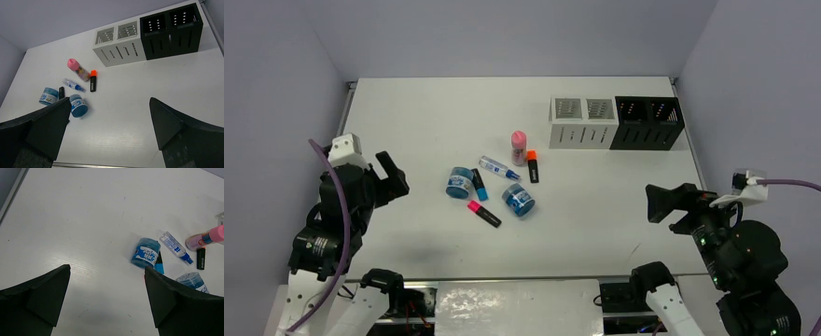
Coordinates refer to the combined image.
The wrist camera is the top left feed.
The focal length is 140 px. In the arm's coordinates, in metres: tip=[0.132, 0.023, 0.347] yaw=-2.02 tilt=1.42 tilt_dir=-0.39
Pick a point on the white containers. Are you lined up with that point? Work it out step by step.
White containers: at (119, 43)
Going straight down, the gripper lands at: (154, 141)
Error right in the image ≈ -0.064 m
Error up in the image ≈ 0.315 m
Image right, in the arm's axes = (cos(yaw), sin(yaw)) = (cos(-2.02), sin(-2.02)) = (-0.434, -0.901)
Image up, in the arm's axes = (-sin(yaw), cos(yaw)) = (0.901, -0.434)
Move = error right × image right + error up × image up = -0.064 × (-0.434, -0.901) + 0.315 × (0.901, -0.434) = (0.312, -0.079) m
Target = tip + move = (0.132, 0.023) + (0.312, -0.079) = (0.444, -0.056) m
Length of the move = √(0.312² + (-0.079)²) = 0.322 m
Lined up (within 0.02 m)? 0.322 ≥ 0.02, so no
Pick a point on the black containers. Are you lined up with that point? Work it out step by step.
Black containers: at (171, 29)
Going straight down, the gripper lands at: (154, 141)
Error right in the image ≈ 0.115 m
Error up in the image ≈ 0.305 m
Image right, in the arm's axes = (cos(yaw), sin(yaw)) = (cos(-2.02), sin(-2.02)) = (-0.434, -0.901)
Image up, in the arm's axes = (-sin(yaw), cos(yaw)) = (0.901, -0.434)
Move = error right × image right + error up × image up = 0.115 × (-0.434, -0.901) + 0.305 × (0.901, -0.434) = (0.225, -0.236) m
Target = tip + move = (0.132, 0.023) + (0.225, -0.236) = (0.357, -0.213) m
Length of the move = √(0.225² + (-0.236)²) = 0.326 m
Lined up (within 0.02 m)? 0.326 ≥ 0.02, so no
